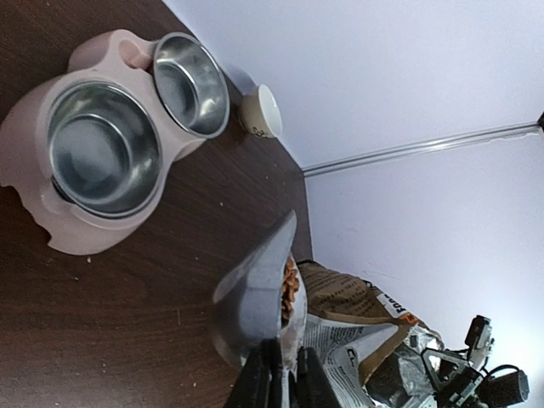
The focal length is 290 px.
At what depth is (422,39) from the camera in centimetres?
50.0

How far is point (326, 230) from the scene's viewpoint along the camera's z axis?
3.168 feet

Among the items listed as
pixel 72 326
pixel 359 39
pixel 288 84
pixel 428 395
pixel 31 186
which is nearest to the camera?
pixel 31 186

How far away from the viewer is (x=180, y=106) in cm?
34.1

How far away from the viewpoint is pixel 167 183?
1.087 feet

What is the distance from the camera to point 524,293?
647mm

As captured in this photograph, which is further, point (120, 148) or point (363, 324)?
point (363, 324)

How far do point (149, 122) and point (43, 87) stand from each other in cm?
10.7

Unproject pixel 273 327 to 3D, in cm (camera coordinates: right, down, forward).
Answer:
(-0.2, 3.9, 9.2)

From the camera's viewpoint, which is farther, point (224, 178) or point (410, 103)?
point (410, 103)

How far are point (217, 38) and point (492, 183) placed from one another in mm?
931

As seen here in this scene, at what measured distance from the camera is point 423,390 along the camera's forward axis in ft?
1.168

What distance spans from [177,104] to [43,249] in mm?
241

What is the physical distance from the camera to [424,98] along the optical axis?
689 mm

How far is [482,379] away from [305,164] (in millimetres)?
840

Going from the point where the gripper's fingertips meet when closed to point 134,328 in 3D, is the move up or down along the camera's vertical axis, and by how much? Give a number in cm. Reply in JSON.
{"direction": "down", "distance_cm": 6.0}

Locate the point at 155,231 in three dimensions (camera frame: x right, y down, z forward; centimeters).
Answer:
(-13.8, 2.1, 29.9)

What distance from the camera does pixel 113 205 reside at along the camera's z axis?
8.33 inches

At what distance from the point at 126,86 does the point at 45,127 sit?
0.315 feet

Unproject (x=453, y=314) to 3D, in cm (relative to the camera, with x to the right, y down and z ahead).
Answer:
(53.1, 31.0, 72.9)

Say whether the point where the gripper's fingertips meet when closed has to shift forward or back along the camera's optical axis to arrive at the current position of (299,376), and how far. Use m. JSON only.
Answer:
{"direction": "back", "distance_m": 0.021}

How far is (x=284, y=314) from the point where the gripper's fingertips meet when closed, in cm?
1.7

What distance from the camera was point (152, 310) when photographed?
0.878 feet

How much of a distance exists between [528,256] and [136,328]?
1.031m

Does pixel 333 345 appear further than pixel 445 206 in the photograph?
No

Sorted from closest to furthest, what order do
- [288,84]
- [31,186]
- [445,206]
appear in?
[31,186], [288,84], [445,206]

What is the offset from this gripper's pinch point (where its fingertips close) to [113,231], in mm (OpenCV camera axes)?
(-127, -38, 99)
